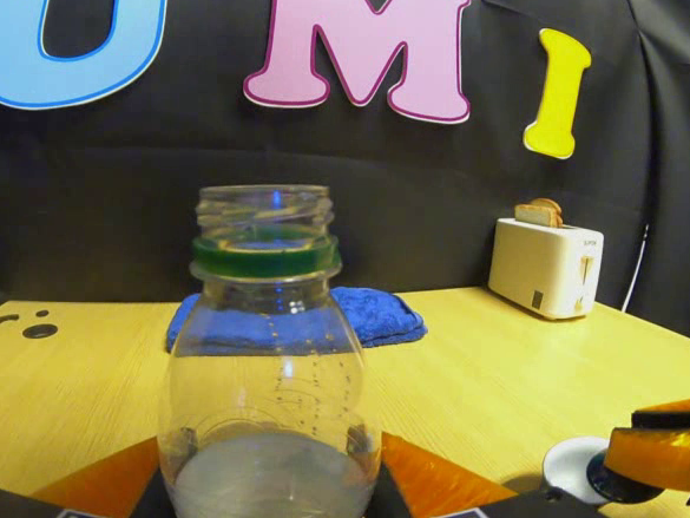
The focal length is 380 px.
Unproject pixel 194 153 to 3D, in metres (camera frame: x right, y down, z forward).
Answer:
(-0.190, -0.156, 0.441)

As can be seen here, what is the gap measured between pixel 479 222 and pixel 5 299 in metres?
0.828

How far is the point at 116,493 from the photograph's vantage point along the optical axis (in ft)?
0.230

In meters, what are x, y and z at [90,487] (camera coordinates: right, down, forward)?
(-0.067, 0.075, 0.069)

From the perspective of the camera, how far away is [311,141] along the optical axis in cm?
49.0

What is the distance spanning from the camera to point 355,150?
1.700 feet

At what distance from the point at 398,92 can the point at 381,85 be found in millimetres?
28

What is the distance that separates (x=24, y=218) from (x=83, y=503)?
1.676 ft

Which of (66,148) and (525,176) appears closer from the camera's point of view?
(66,148)

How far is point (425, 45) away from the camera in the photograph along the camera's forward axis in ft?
1.580

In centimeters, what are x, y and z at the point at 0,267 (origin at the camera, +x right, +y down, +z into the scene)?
(-50.7, 1.4, 38.8)

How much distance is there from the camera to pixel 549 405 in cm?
32.7

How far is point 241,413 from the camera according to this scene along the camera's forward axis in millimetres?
79

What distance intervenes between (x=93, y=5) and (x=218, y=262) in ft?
1.708

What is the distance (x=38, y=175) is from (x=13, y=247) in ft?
0.439

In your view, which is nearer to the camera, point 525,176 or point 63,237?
point 63,237

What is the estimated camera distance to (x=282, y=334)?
8.3 centimetres

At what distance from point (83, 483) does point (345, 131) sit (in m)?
0.516

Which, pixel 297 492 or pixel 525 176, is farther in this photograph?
pixel 525 176

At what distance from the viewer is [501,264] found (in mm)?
682

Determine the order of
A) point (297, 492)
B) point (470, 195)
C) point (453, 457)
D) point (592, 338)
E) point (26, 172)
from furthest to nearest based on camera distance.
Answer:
1. point (470, 195)
2. point (592, 338)
3. point (26, 172)
4. point (453, 457)
5. point (297, 492)

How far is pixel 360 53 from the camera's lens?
17.97 inches

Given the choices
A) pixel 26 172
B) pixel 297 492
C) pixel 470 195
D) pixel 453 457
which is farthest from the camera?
pixel 470 195
